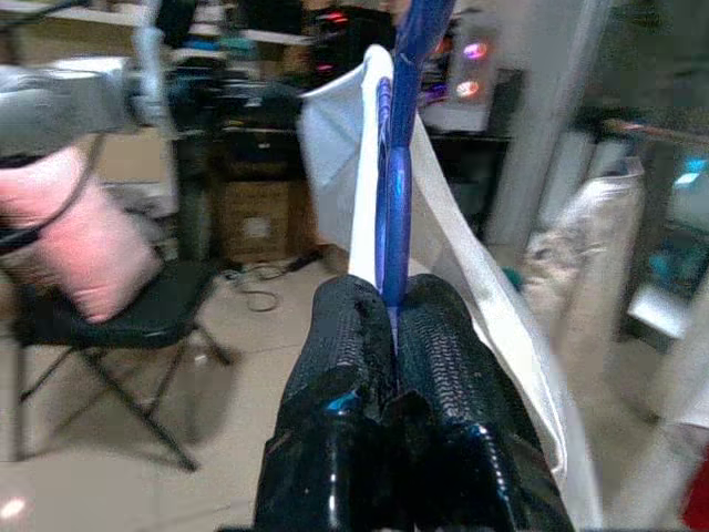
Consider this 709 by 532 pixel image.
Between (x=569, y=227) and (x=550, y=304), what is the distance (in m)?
0.141

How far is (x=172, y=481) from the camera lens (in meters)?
1.011

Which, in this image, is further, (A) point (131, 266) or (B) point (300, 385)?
(A) point (131, 266)

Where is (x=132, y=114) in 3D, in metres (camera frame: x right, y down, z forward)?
(-0.174, -0.115, 0.344)

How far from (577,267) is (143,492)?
3.326ft

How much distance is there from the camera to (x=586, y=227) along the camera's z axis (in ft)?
2.281

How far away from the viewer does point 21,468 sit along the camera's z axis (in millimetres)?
1023

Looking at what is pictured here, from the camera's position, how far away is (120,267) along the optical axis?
92.0 cm

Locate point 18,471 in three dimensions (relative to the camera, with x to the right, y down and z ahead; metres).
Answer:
(-0.771, 0.480, 1.013)

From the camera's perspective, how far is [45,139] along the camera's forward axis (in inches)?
12.67

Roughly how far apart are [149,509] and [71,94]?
0.945 meters

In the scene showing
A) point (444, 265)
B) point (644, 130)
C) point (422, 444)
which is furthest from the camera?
point (644, 130)

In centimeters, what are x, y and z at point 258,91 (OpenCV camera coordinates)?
(-7.6, -13.4, 34.8)

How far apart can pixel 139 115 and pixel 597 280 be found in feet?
2.269

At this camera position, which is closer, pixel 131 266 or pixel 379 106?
pixel 379 106

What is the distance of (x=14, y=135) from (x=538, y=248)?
0.730m

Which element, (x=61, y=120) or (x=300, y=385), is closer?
(x=300, y=385)

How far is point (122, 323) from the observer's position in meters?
0.904

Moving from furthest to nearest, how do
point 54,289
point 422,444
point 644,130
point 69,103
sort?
point 54,289, point 644,130, point 69,103, point 422,444

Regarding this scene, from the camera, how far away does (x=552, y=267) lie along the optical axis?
755 millimetres

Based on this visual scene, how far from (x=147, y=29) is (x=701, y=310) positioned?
1.285 meters

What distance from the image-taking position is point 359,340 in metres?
0.069

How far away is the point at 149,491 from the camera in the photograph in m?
0.989
